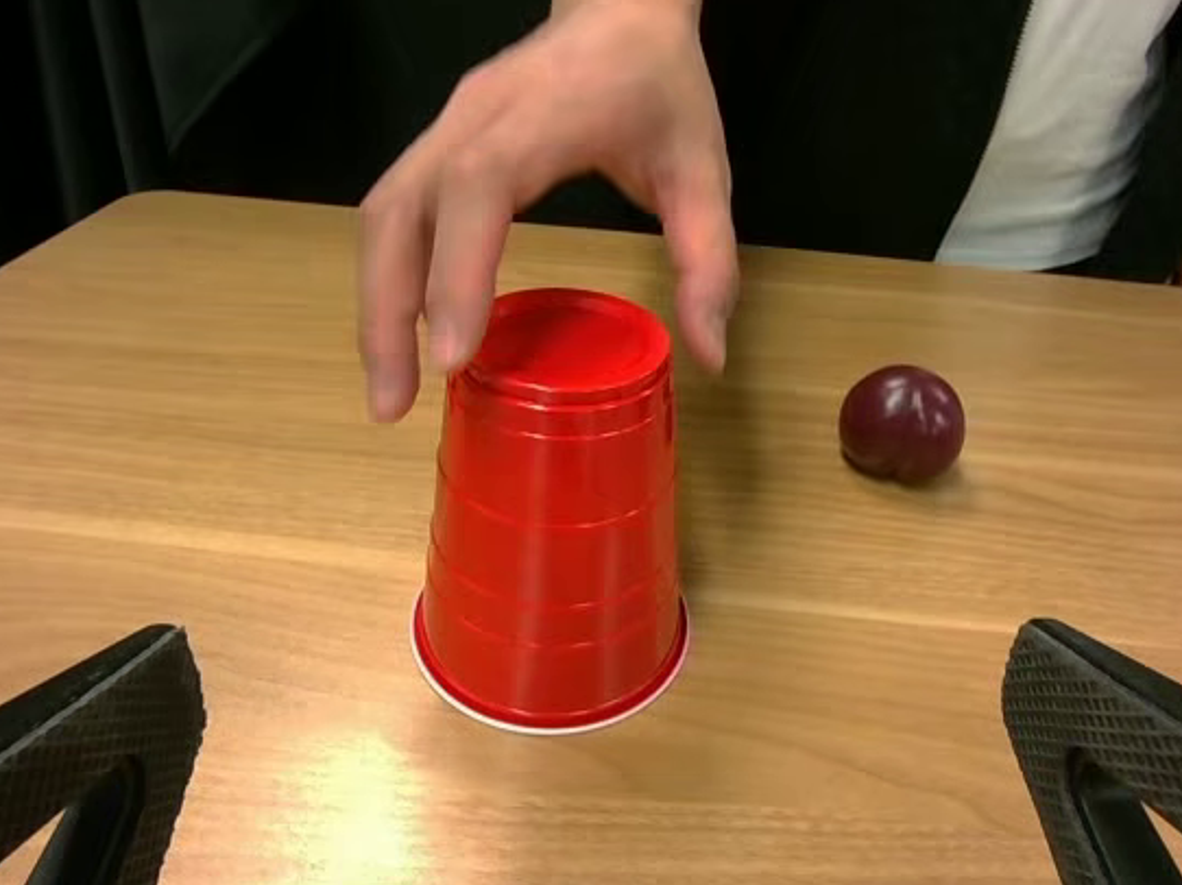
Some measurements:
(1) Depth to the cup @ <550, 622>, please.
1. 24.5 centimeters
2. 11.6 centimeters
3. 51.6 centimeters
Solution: 1
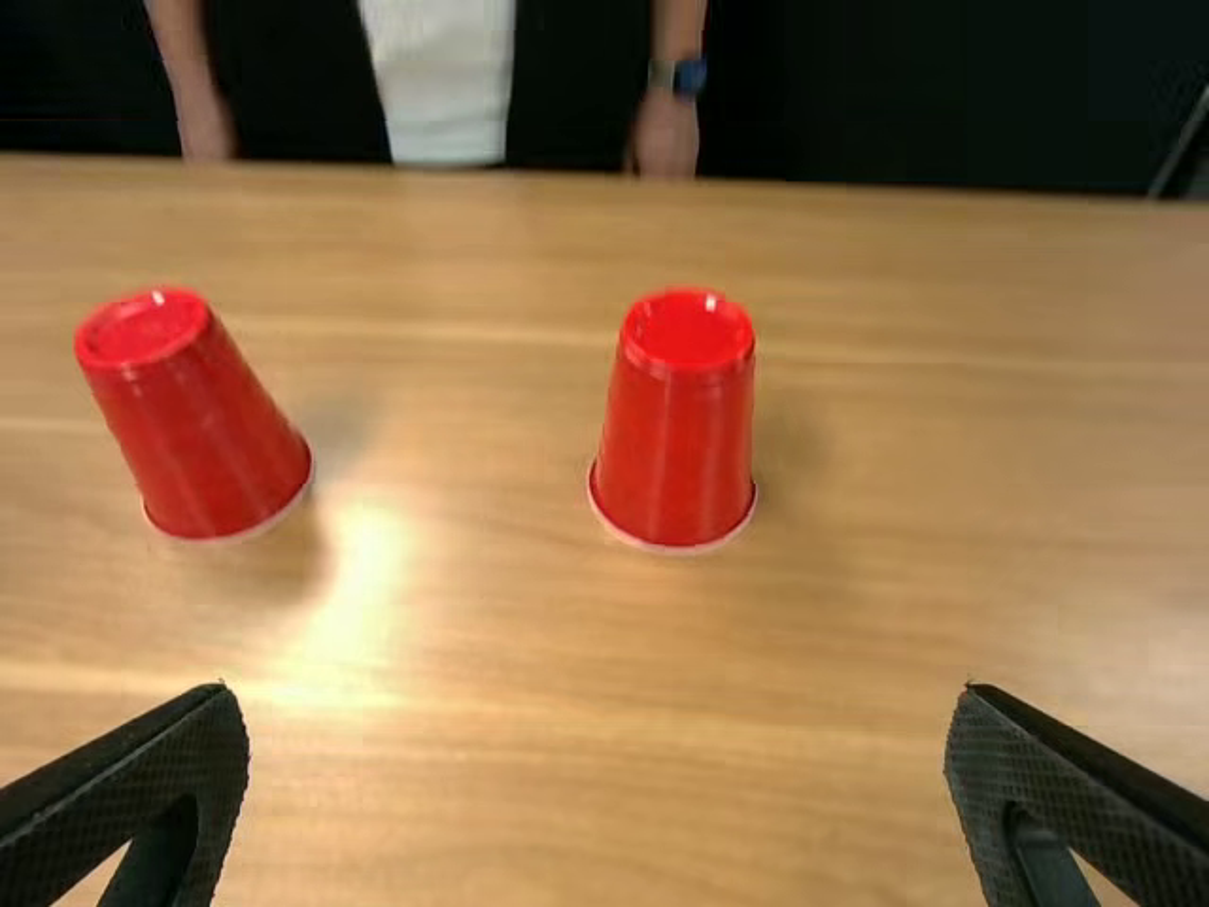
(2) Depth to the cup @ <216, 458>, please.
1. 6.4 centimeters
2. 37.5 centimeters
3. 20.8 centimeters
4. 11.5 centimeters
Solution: 2
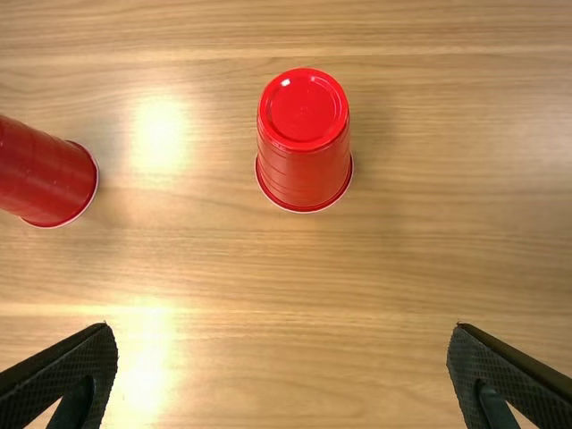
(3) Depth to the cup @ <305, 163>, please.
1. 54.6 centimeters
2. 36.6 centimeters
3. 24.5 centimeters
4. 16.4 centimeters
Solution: 3
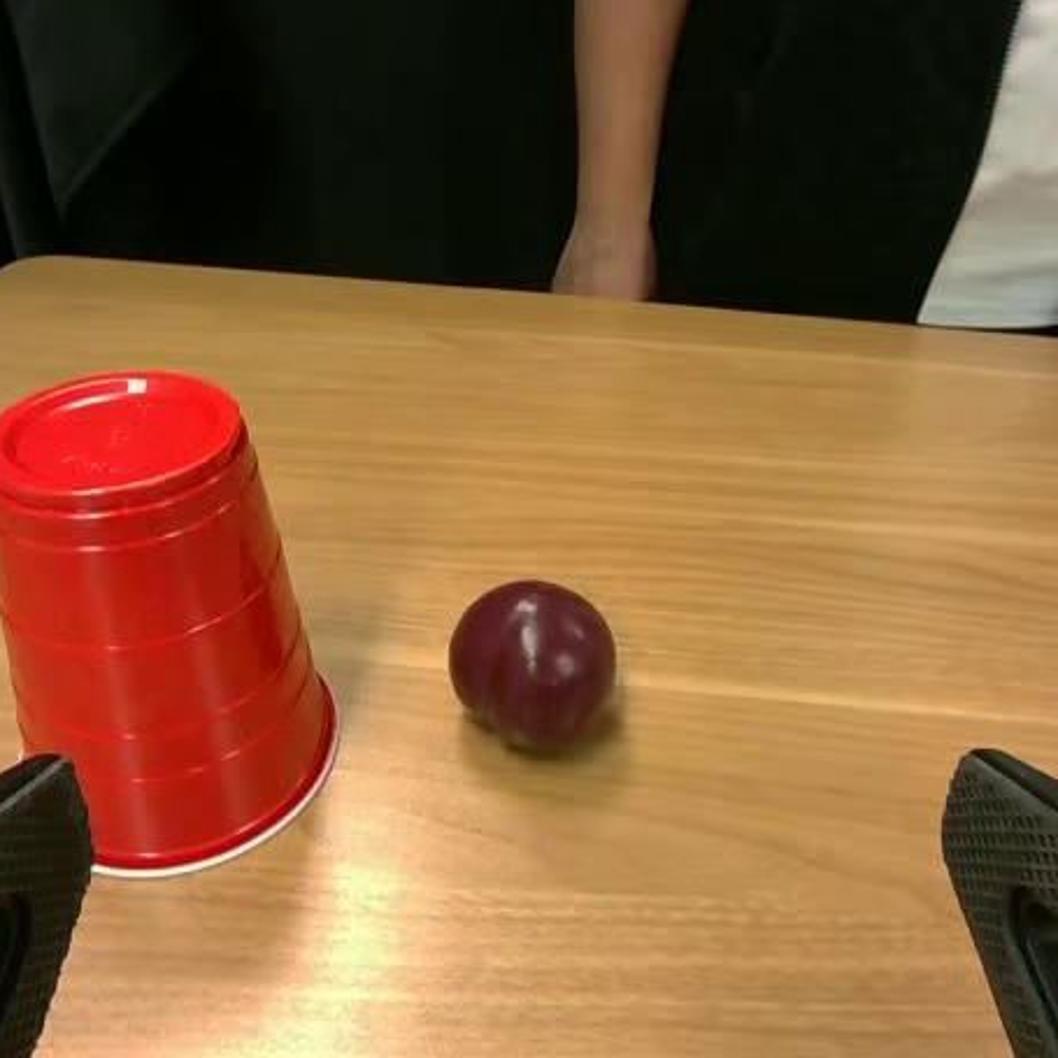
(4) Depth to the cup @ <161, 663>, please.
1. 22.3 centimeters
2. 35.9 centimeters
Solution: 1
